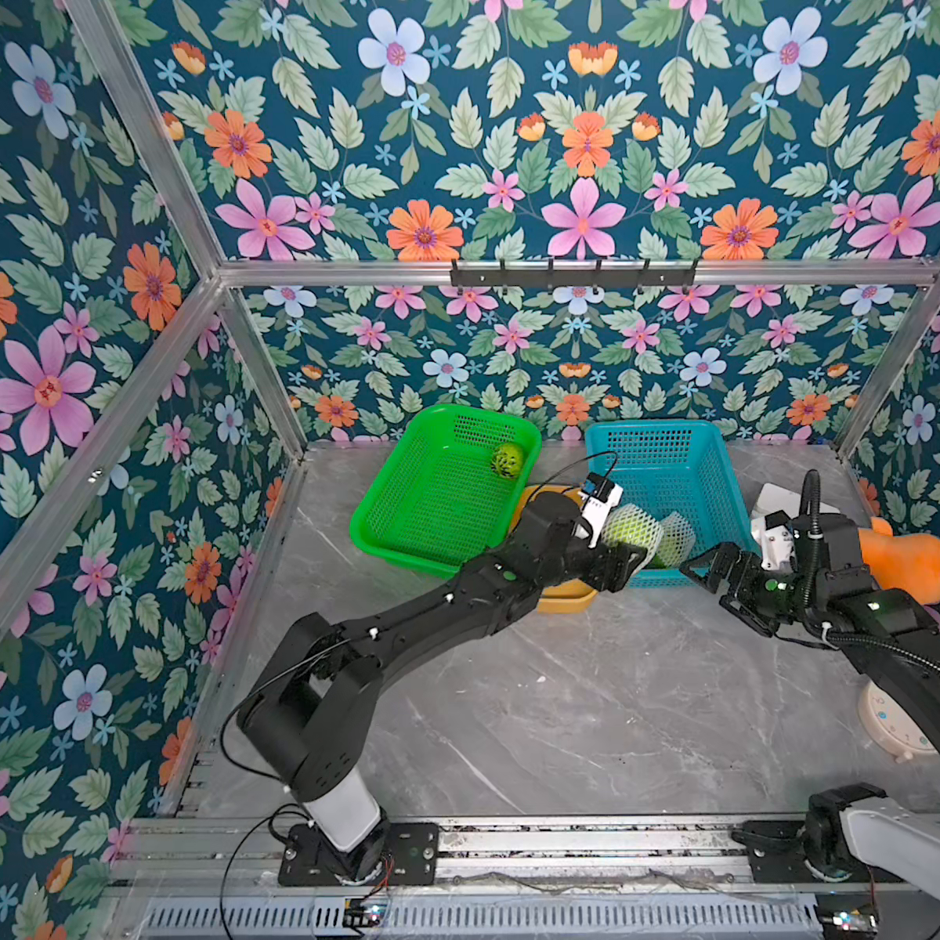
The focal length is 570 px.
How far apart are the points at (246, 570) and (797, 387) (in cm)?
113.5
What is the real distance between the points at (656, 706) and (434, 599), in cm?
47.2
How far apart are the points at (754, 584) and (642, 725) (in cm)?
30.8
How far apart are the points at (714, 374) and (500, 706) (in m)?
0.74
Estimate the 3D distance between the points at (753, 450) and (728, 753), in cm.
64.4
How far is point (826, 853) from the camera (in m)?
0.67
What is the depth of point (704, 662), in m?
0.92
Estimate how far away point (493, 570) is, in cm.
65.2
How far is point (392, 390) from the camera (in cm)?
115.7
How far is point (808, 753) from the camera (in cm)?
83.8
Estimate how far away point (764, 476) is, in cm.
118.3
